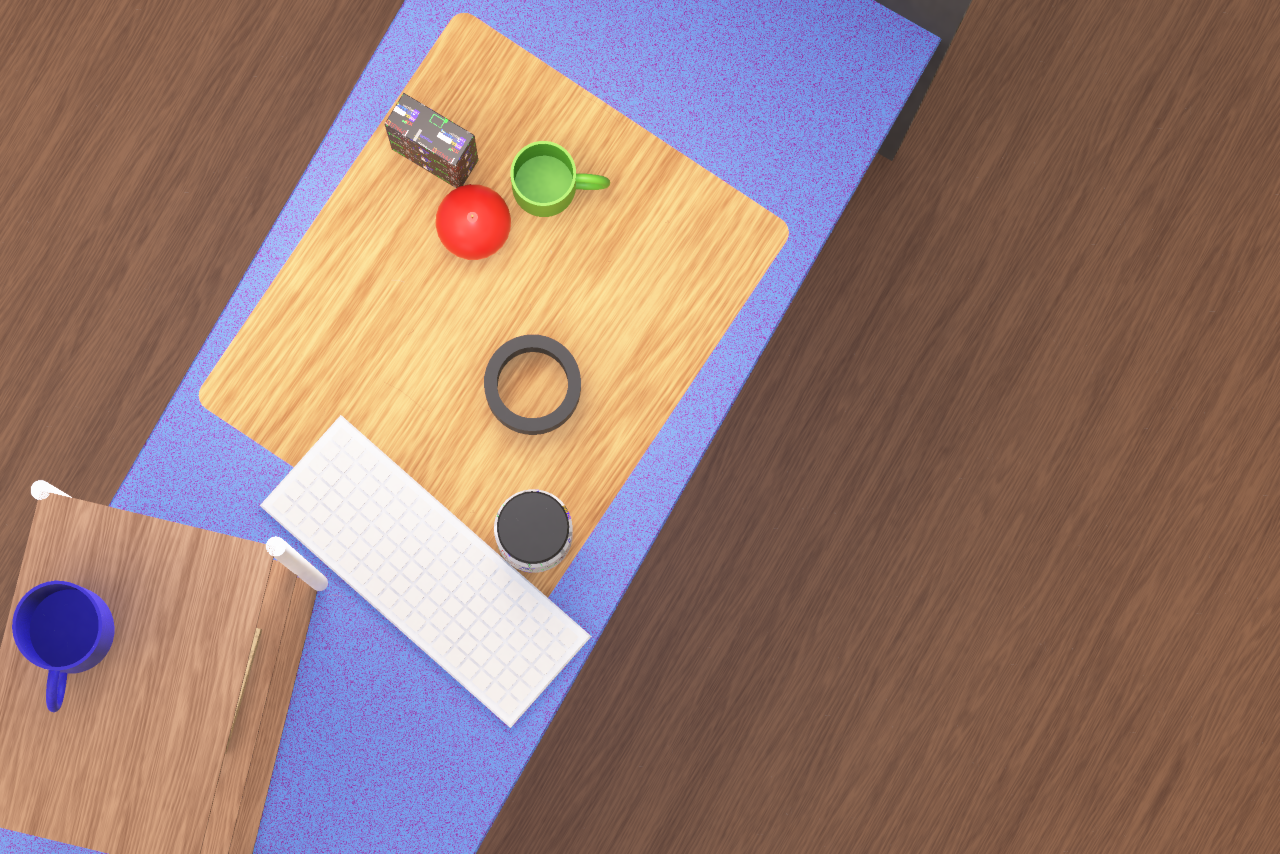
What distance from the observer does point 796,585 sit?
5.21 m

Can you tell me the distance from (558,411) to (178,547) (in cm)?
70.3

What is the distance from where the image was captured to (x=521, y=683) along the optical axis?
4355 millimetres

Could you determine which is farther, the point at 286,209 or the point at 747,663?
the point at 747,663

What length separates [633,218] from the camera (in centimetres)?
441.9

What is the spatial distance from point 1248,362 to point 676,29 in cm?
114.9

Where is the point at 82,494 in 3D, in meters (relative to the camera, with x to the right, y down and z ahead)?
(-0.710, 0.086, 5.208)

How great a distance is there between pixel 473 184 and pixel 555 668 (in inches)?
20.64

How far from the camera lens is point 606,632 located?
5202mm

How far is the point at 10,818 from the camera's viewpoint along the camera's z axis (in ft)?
12.21

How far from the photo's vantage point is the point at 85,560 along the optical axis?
3744 millimetres

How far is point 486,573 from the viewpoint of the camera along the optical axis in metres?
4.37

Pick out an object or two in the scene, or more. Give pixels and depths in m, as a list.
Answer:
- mug (548,179): 4.417 m
- box (431,141): 4.251 m

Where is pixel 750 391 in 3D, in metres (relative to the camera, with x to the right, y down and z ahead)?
(0.141, -0.045, 5.233)

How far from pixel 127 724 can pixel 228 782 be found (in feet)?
1.06

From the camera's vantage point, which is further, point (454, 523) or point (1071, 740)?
point (1071, 740)

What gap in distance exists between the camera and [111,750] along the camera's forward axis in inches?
146.80
